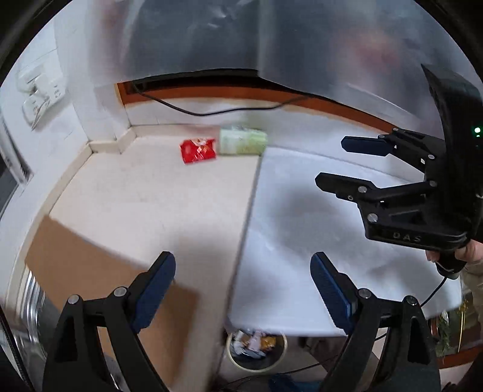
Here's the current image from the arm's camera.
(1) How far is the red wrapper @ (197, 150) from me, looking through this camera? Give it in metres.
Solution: 0.401 metres
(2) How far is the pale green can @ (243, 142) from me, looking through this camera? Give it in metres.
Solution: 0.375 metres
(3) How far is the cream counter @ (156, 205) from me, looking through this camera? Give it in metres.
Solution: 0.326 metres
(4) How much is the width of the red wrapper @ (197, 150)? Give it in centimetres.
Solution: 7.6 centimetres
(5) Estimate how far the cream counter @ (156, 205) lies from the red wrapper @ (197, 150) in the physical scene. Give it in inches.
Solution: 6.2 inches
